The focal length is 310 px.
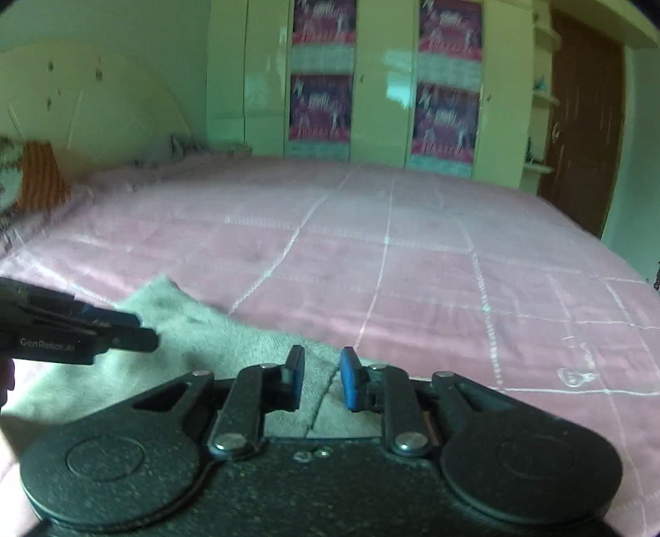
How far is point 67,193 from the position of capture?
717 mm

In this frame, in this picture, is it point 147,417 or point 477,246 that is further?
point 477,246

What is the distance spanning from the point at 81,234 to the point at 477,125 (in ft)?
7.035

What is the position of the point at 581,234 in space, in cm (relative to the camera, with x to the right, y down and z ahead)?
(79.1, -15.7, 68.8)

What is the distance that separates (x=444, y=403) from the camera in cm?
7.3

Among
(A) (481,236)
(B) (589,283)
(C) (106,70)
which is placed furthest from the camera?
(C) (106,70)

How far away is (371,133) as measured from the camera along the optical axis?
1.829 metres

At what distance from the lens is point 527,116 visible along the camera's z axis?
1.533 metres

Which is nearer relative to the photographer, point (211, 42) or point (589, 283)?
point (589, 283)

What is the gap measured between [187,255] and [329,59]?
1856 mm

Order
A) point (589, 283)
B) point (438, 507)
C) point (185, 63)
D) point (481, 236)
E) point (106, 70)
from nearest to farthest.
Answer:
point (438, 507) < point (589, 283) < point (481, 236) < point (106, 70) < point (185, 63)

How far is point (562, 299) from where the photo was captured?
0.381m

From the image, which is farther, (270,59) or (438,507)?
(270,59)

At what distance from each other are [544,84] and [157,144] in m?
2.901

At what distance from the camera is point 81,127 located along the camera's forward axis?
909 millimetres

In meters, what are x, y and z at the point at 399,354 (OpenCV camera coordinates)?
(0.075, 0.067, 0.292)

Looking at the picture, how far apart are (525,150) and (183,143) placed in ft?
7.051

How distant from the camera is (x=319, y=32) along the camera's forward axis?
5.034ft

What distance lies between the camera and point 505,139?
165.2 cm

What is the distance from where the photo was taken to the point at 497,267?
18.27 inches

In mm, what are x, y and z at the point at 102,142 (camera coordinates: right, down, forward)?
(-1039, -672, 1058)

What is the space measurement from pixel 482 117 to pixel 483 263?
175.5 centimetres

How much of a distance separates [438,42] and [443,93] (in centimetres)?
38.0
